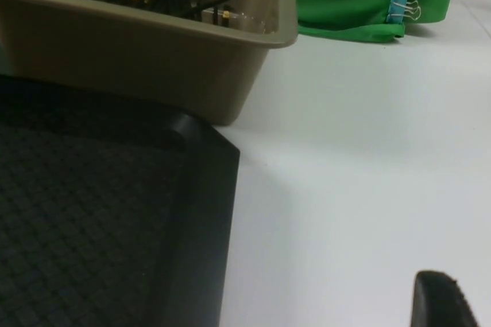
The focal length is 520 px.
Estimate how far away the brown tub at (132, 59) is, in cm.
36.3
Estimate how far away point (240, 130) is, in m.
0.43
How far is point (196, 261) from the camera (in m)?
0.29
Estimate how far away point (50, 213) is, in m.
0.31
